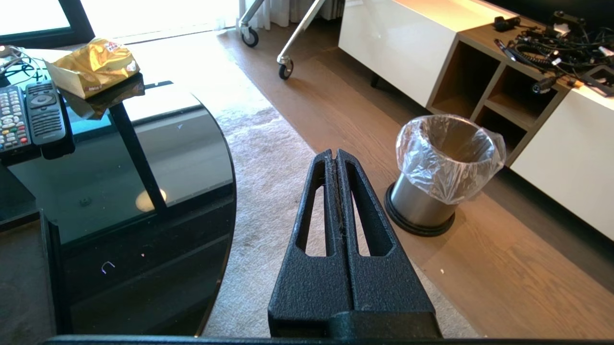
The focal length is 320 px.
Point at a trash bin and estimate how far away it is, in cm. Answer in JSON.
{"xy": [435, 166], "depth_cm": 74.3}
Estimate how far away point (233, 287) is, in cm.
80.9
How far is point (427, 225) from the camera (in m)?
0.957
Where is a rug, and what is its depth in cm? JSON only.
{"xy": [274, 155], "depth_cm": 115.4}
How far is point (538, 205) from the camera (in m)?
1.075
